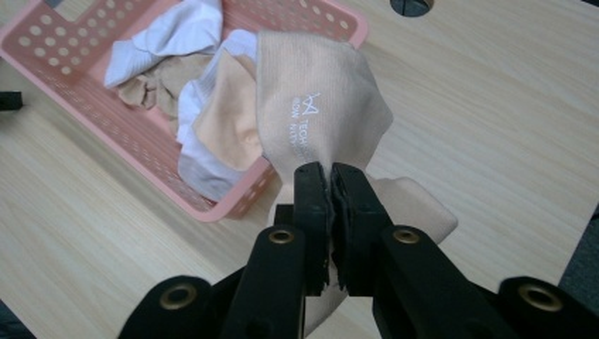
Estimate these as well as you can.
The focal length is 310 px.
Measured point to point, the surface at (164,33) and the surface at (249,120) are 0.147 meters apart.
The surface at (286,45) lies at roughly 0.125 meters from the camera.
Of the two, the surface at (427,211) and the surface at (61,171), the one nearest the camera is the surface at (427,211).
